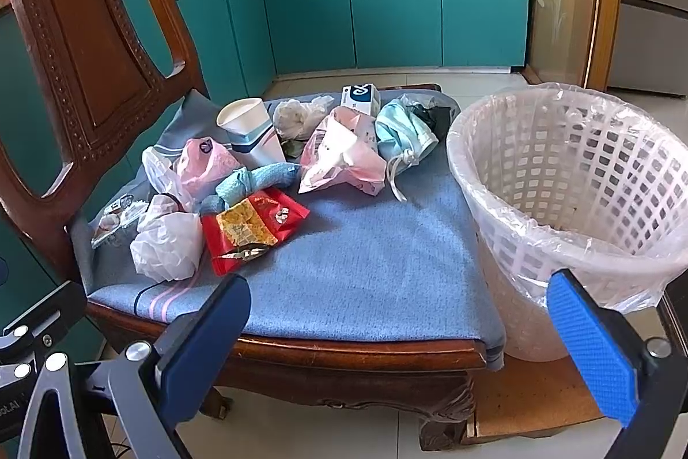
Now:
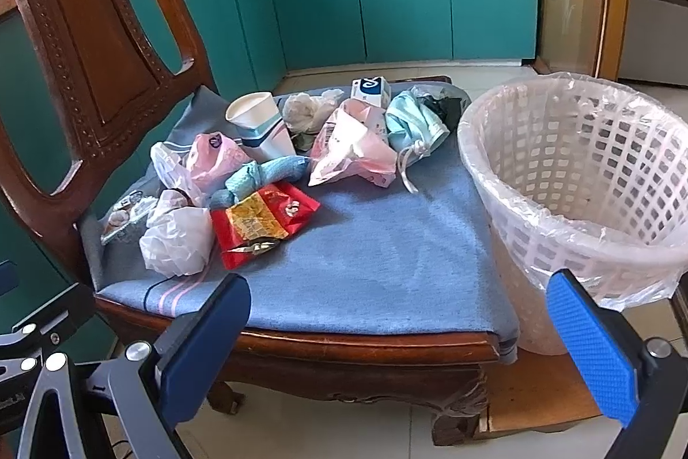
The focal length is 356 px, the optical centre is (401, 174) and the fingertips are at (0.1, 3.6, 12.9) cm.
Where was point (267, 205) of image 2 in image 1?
[257, 212]
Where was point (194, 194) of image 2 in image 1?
[184, 199]
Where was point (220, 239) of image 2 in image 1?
[210, 245]
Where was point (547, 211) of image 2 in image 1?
[534, 222]
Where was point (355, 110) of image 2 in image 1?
[345, 118]
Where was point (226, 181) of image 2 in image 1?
[216, 187]
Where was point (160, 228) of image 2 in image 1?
[151, 233]
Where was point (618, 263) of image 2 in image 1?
[603, 273]
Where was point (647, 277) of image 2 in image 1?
[632, 286]
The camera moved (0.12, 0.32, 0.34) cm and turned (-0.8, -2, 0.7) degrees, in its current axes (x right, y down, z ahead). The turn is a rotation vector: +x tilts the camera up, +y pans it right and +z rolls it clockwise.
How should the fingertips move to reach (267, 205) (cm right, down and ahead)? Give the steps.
In image 1: (257, 212)
Lens distortion: small
Corrected for the turn = (257, 212) rotated by (0.8, 2, -0.7) degrees = (272, 208)
Disparity in x = 272 - 267 = 5 px, too small to triangulate
Depth by eye ~ 29.3 cm
Right of the camera ~ -11.6 cm
Down from the camera ~ 2.7 cm
Offset = (right, down, depth) - fingertips = (-11.6, 2.7, 29.3) - (0.1, 3.6, 12.9) = (-11.7, -0.9, 16.4) cm
Would the fingertips close on that exact spot? no
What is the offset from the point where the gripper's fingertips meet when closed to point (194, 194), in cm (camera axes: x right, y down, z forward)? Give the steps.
In image 1: (184, 199)
Lens distortion: too large to triangulate
Depth by eye ~ 28.5 cm
Right of the camera ~ -18.9 cm
Down from the camera ~ 1.8 cm
Offset = (right, down, depth) - fingertips = (-18.9, 1.8, 28.5) - (0.1, 3.6, 12.9) = (-19.0, -1.8, 15.6) cm
Would the fingertips close on that exact spot? no
